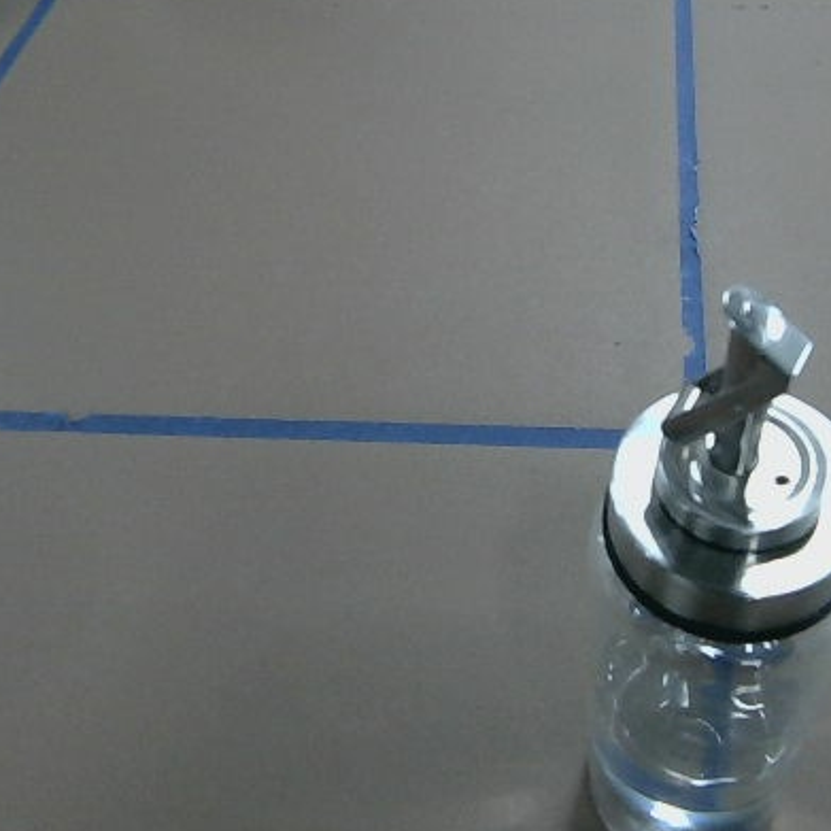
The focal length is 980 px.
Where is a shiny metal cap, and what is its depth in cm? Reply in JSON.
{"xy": [740, 504], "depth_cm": 18.1}
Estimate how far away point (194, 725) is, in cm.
33.2
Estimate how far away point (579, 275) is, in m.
0.461
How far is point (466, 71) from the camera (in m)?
0.565
